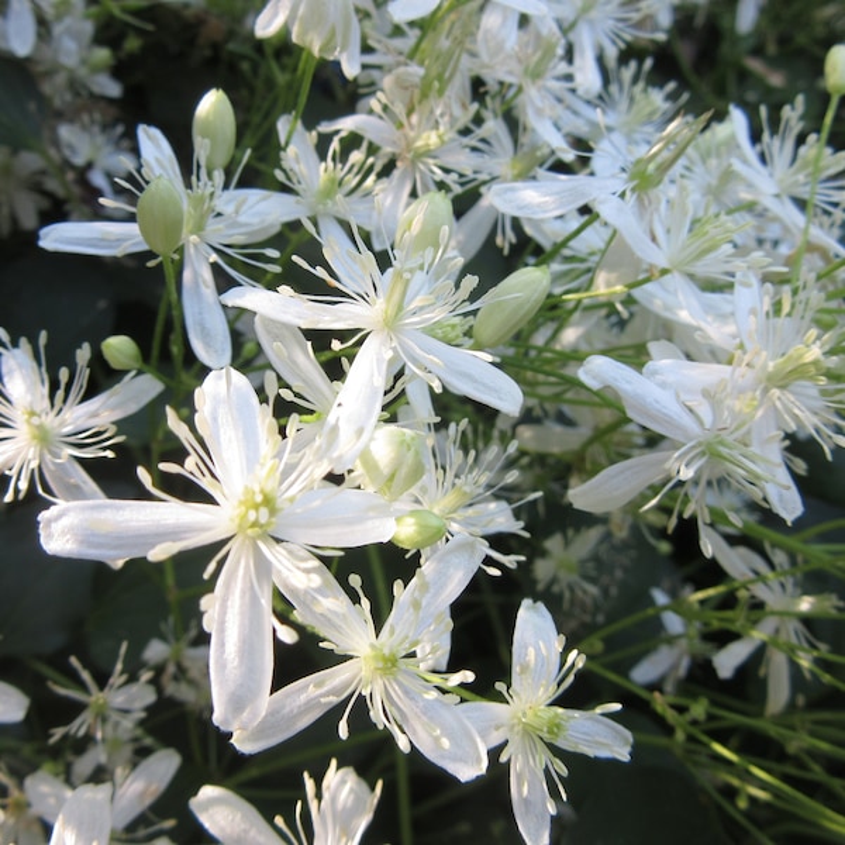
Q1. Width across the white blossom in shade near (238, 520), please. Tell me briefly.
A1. 2.7 centimeters

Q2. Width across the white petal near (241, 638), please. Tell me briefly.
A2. 0.4 centimeters

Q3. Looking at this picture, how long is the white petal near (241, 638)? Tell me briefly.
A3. Maybe 1.4 centimeters.

